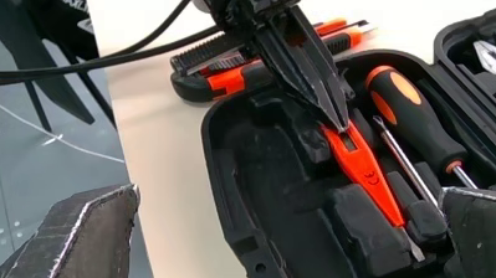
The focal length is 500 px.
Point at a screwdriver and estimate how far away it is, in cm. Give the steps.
Location: (400, 102)
Edge pixels: (409, 142), (437, 118)
Apparent span = sqrt((437 - 409)**2 + (142 - 118)**2) = 37 px
Physical span ~ 2.0 cm
Depth = focal length * physical span / apparent span = 500 * 2.0 / 37 = 27.0 cm
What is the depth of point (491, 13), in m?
0.312
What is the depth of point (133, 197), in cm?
9.9
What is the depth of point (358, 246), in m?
0.224
